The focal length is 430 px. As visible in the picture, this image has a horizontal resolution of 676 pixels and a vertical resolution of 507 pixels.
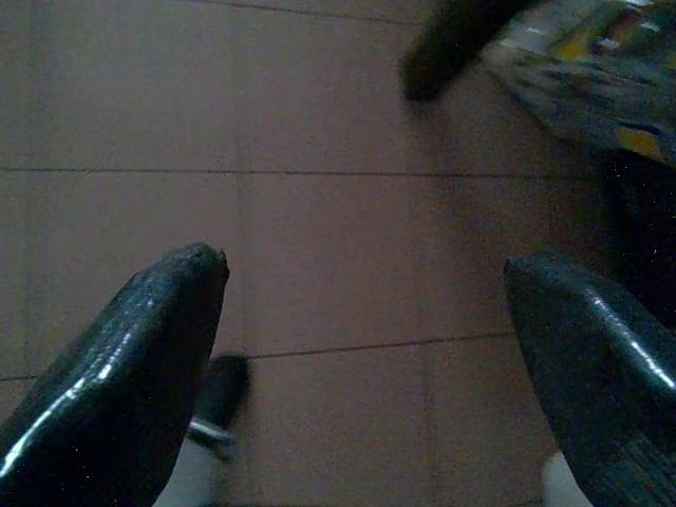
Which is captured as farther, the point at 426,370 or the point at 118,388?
the point at 426,370

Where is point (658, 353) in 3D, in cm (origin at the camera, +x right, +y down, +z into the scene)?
(4.4, 1.4, 5.8)

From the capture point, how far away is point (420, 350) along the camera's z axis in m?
0.717

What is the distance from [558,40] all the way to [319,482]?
77.7 cm

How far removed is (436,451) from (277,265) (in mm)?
401

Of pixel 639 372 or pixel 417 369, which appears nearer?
pixel 639 372

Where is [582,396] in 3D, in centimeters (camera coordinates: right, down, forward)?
(4.0, 2.5, 7.1)

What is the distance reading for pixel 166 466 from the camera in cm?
7.0

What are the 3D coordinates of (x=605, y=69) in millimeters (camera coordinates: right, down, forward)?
(369, -248, 589)

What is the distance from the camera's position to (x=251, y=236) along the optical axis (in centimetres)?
68.2

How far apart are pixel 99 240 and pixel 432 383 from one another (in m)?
0.571

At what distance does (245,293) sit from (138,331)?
61.4 centimetres

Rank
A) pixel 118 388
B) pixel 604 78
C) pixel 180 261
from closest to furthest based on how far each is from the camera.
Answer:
pixel 118 388, pixel 180 261, pixel 604 78

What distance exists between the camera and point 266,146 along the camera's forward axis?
71.1 centimetres

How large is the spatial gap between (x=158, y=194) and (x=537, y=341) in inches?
26.31

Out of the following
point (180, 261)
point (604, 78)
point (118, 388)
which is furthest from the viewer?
point (604, 78)

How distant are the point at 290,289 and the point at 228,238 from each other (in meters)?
0.127

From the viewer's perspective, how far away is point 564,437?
78 mm

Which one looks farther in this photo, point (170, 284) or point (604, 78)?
point (604, 78)

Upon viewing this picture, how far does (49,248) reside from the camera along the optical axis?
0.620 m

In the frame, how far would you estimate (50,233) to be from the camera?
623 mm

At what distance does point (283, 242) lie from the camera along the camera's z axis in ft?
2.266

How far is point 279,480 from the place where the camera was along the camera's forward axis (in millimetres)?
636
